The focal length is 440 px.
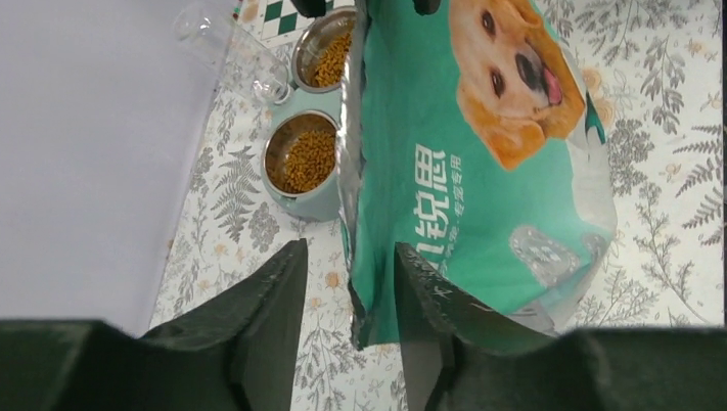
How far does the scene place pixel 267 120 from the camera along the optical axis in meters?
0.69

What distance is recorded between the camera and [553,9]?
1.689ft

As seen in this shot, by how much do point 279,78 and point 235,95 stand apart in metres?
0.19

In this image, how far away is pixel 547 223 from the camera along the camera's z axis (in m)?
0.25

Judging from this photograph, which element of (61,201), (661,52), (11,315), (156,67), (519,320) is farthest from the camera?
(156,67)

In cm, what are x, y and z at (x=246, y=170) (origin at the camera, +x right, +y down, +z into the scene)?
(-18.2, -5.5, 67.9)

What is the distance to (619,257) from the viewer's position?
1.361ft

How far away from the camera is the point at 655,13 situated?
0.46 m

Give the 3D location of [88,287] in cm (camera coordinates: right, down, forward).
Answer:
(-39.4, 11.8, 61.9)

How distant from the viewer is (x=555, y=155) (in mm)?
255

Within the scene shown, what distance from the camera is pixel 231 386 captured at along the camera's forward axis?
64mm

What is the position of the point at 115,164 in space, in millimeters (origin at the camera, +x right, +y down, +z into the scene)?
(-373, -62, 647)

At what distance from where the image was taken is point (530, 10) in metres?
0.26

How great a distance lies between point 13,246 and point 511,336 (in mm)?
656

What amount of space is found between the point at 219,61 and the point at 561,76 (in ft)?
1.30

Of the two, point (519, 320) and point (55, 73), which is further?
point (55, 73)

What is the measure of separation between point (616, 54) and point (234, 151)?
539 millimetres

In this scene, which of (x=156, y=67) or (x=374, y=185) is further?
(x=156, y=67)

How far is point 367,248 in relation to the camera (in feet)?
0.44

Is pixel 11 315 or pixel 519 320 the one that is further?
pixel 11 315

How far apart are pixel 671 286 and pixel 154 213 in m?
0.69

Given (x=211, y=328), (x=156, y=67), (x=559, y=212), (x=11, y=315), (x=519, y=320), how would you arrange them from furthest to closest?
(x=156, y=67), (x=11, y=315), (x=559, y=212), (x=519, y=320), (x=211, y=328)
